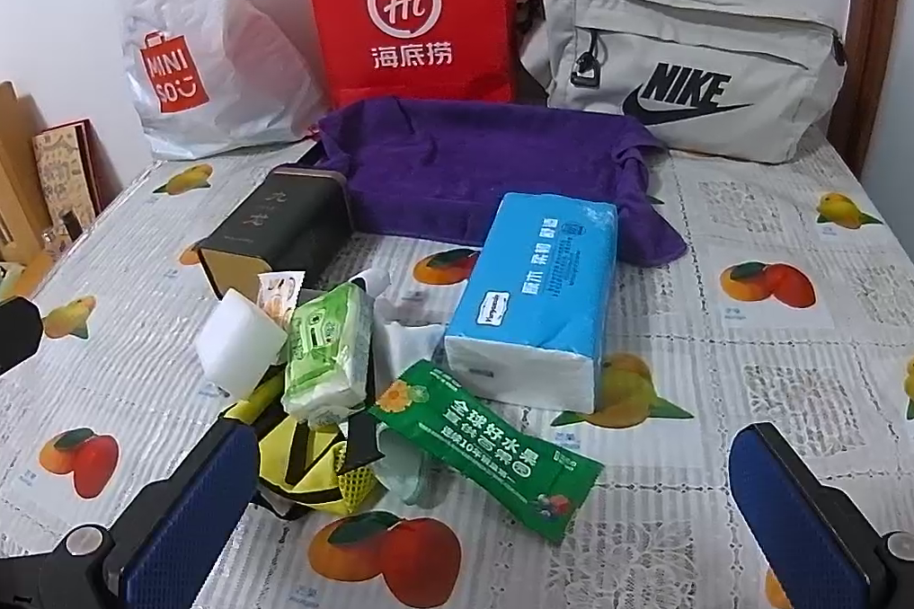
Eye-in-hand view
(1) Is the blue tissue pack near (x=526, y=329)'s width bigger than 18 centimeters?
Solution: no
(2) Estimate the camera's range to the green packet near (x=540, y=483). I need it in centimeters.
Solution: 28.7 centimeters
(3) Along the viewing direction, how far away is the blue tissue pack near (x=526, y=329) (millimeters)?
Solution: 314 millimeters
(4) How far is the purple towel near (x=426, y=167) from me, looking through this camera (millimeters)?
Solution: 569 millimeters
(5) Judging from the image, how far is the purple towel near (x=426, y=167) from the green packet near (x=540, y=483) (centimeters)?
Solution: 37.2 centimeters
